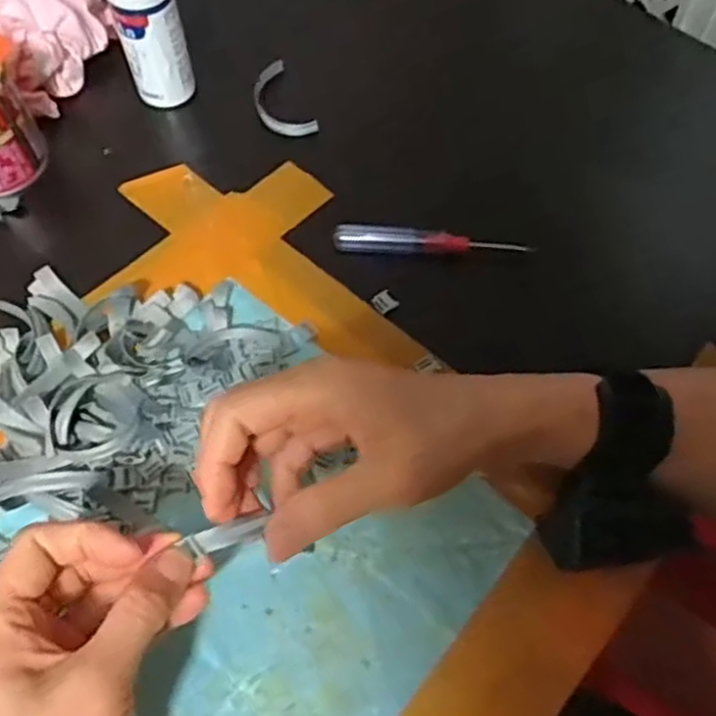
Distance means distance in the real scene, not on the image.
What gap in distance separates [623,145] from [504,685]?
20.14 inches

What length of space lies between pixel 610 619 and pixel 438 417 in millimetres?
138

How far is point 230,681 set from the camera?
0.335m

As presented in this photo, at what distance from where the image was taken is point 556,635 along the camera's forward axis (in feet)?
1.106

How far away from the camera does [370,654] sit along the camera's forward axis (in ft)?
1.119

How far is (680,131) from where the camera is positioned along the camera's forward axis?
1.985ft

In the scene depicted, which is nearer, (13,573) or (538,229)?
(13,573)

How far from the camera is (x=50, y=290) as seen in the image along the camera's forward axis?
42.7cm

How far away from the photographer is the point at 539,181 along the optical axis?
2.421 feet

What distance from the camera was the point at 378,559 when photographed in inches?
14.18

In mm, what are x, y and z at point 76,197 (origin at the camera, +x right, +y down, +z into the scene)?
(-196, -112, 511)

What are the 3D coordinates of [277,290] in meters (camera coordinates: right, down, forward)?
(-0.049, -0.041, 0.437)

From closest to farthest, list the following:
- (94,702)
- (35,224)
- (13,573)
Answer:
(94,702) < (13,573) < (35,224)

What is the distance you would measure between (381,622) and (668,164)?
489 millimetres

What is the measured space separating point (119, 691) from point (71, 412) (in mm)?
165

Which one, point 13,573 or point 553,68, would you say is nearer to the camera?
point 13,573

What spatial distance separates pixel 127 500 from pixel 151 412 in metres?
0.047

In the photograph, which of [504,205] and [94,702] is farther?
[504,205]

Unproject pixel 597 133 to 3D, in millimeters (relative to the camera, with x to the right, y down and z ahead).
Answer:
(228, -214, 670)

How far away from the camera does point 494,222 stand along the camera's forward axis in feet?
2.648

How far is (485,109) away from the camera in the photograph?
2.485ft

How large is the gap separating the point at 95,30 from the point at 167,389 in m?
0.272

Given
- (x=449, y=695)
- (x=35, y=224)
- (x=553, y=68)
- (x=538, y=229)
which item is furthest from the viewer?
(x=538, y=229)
